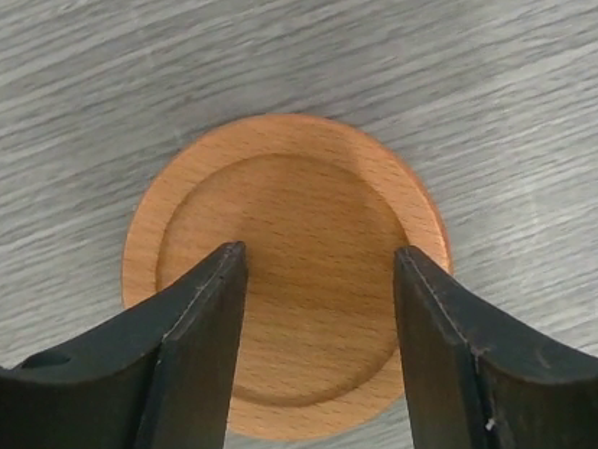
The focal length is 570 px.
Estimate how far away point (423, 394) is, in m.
0.102
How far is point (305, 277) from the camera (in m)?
0.152
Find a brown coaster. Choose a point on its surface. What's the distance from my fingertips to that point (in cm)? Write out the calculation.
Where the fingertips would meet: at (319, 256), depth: about 14.9 cm
Brown coaster: at (321, 202), depth: about 14.8 cm
Forward = object depth - fingertip depth = 14.8 - 14.9 = -0.1 cm
Right of the fingertips: about 0.1 cm
Down from the fingertips: about -1.4 cm
Total distance = sqrt(forward^2 + right^2 + down^2) = sqrt((-0.1)^2 + 0.1^2 + (-1.4)^2) = 1.4 cm
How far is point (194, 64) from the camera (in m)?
0.154
